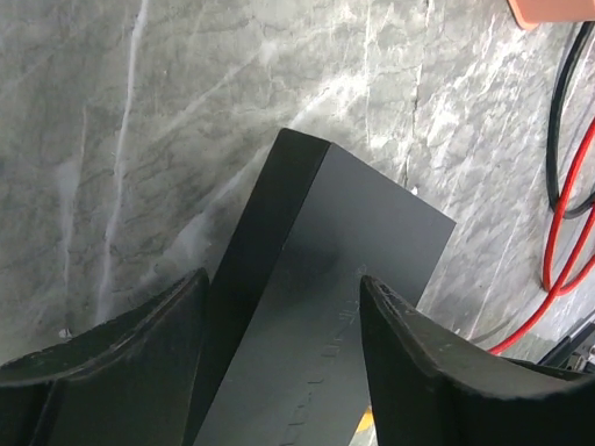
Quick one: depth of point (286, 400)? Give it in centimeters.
17.0 centimeters
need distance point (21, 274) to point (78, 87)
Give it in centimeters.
5.2 centimeters
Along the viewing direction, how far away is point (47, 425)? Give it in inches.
2.3 inches
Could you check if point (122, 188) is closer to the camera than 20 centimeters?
Yes
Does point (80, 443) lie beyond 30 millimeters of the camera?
Yes
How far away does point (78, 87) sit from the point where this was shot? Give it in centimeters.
11.5 centimeters
